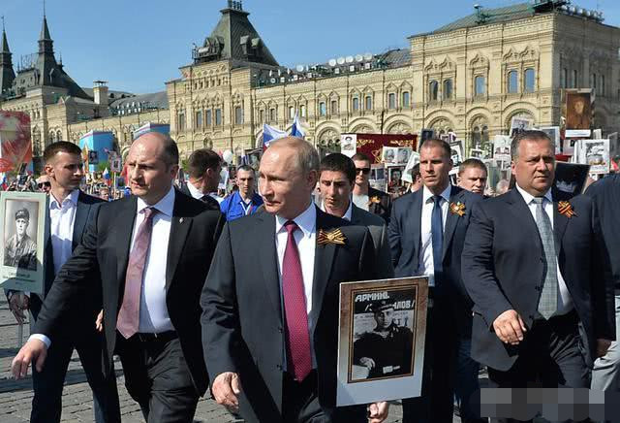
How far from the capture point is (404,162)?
1948cm

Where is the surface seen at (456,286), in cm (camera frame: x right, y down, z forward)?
(108, 55, 527)

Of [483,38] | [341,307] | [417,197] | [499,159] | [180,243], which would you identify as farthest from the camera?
[483,38]

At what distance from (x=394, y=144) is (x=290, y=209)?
1783 cm

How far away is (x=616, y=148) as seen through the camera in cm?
1452

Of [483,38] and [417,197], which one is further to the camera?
[483,38]

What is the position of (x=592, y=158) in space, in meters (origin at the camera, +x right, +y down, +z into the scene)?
(5.23, -0.98, 13.23)

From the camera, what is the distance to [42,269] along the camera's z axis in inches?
212

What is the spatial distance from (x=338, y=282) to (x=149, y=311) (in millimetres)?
1199

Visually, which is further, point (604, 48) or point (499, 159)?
point (604, 48)

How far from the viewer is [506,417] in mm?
3375

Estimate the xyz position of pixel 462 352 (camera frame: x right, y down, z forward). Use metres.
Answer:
(1.15, 1.06, 5.39)

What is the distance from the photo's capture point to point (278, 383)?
319 centimetres

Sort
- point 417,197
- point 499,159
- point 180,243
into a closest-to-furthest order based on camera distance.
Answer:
point 180,243
point 417,197
point 499,159

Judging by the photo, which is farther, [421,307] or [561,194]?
[561,194]

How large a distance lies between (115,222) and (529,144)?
241 centimetres

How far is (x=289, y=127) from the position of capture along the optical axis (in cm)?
6638

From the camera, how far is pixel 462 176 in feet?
25.4

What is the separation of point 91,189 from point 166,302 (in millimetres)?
41144

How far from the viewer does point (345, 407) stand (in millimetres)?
3197

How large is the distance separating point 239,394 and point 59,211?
112 inches

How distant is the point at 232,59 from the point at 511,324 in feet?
249

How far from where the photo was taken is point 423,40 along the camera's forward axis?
58.5m
